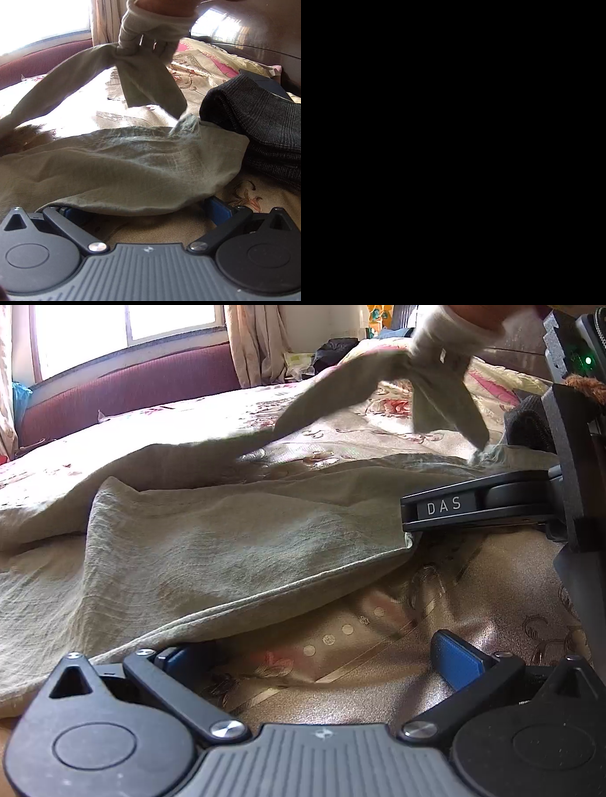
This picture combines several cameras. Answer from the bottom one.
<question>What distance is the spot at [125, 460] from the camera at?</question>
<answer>218 mm</answer>
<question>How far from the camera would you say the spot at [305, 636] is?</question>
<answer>133 mm</answer>
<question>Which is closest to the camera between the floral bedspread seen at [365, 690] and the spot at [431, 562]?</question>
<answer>the floral bedspread seen at [365, 690]</answer>
